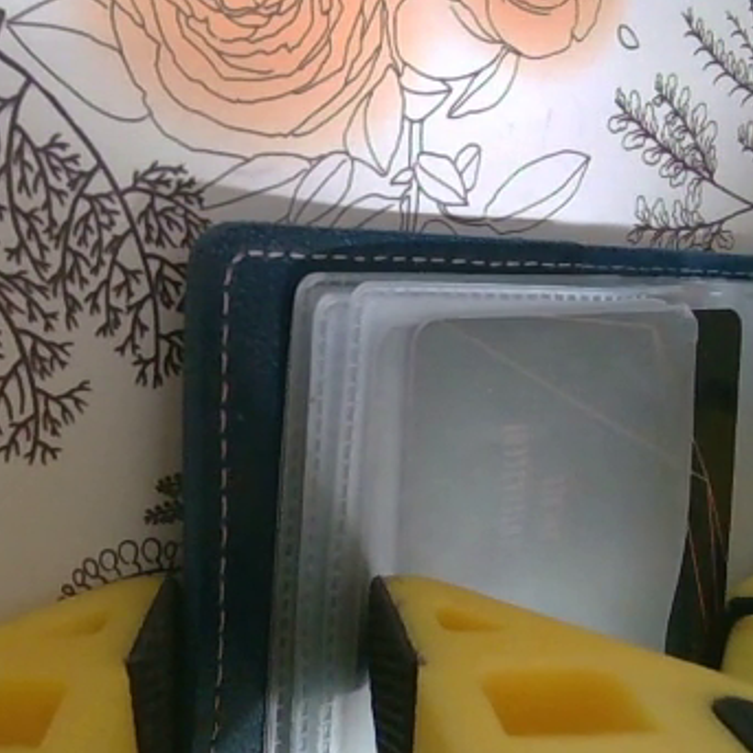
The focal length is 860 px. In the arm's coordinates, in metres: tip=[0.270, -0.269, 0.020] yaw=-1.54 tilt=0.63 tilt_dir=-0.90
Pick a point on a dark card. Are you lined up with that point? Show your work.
Dark card: pixel (697, 613)
Where the gripper would land if it went straight down: (274, 615)
Error right in the image ≈ 0.069 m
Error up in the image ≈ -0.015 m
Image right, in the arm's axes = (cos(yaw), sin(yaw)) = (cos(-1.54), sin(-1.54)) = (0.031, -1.000)
Image up, in the arm's axes = (-sin(yaw), cos(yaw)) = (1.000, 0.031)
Move = error right · image right + error up · image up = 0.069 · (0.031, -1.000) + (-0.015) · (1.000, 0.031) = (-0.013, -0.069) m
Goal = tip + move = (0.270, -0.269) + (-0.013, -0.069) = (0.257, -0.338) m
Length of the move = √((-0.013)² + (-0.069)²) = 0.070 m
Lined up (within 0.02 m)? 0.070 ≥ 0.02, so no
